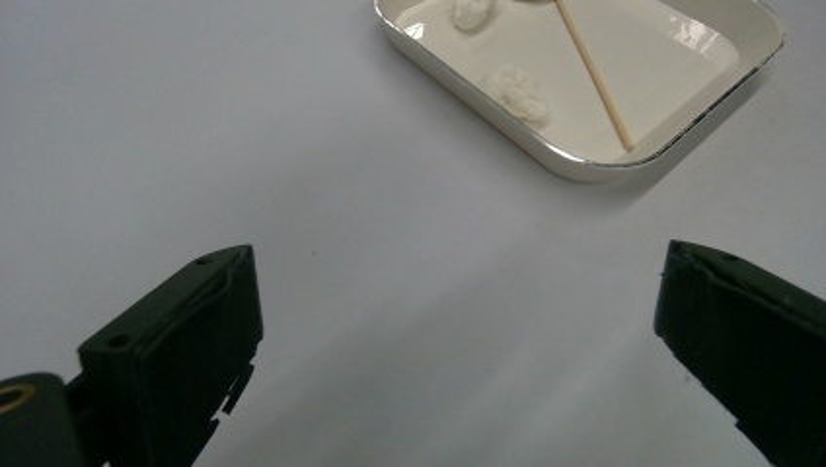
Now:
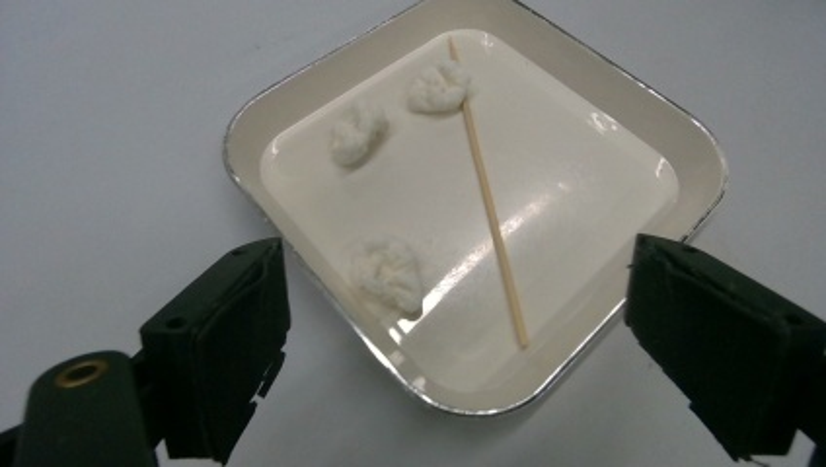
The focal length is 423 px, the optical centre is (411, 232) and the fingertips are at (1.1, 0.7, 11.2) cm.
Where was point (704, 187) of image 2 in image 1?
[762, 50]
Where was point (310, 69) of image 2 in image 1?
out of view
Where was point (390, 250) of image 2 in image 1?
[519, 75]
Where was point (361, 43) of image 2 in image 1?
out of view
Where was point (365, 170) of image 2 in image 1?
[482, 35]
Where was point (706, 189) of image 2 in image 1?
[764, 49]
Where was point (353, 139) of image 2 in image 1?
[476, 7]
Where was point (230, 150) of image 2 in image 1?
[381, 4]
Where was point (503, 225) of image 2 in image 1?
[601, 73]
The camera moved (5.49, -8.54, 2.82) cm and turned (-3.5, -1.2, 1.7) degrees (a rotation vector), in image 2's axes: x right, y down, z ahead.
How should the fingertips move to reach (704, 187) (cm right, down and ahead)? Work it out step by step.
Match in image 1: (762, 50)
Lens distortion: small
Corrected for the turn = (762, 50) rotated by (3.5, 1.2, -1.7) degrees = (782, 4)
Parallax in y = 4 - 187 = -183 px
Pixels from centre = 4 - 232 = -228 px
Depth = (focal length · move down - pixels from centre · move ahead) / parallax = (423 · (-8.54) - (-228) · 2.82) / (-183) = (-3612.42 - (-642.96)) / (-183) = -2969.46 / (-183) = 16.2 cm
Right of the camera = (x - centre x) · depth / focal length = (704 - 411) · 16.2 / 423 = 11.2 cm
Down from the camera = (y - centre y) · depth / focal length = (187 - 232) · 16.2 / 423 = -1.7 cm
From the fingertips = (right, down, depth) - fingertips = (11.2, -1.7, 16.2) - (1.1, 0.7, 11.2) = (10.1, -2.4, 5.0) cm
Is that point where the fingertips would close? no
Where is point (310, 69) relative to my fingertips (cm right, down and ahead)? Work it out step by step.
Match in image 1: out of view, so can't triangulate
Estimated depth ≈ 17.5 cm
Right of the camera = (x - centre x) · depth / focal length = (310 - 411) · 17.5 / 423 = -4.2 cm
Down from the camera = (y - centre y) · depth / focal length = (69 - 232) · 17.5 / 423 = -6.7 cm
From the fingertips = (right, down, depth) - fingertips = (-4.2, -6.7, 17.5) - (1.1, 0.7, 11.2) = (-5.3, -7.4, 6.3) cm
Is that point where the fingertips would close? no
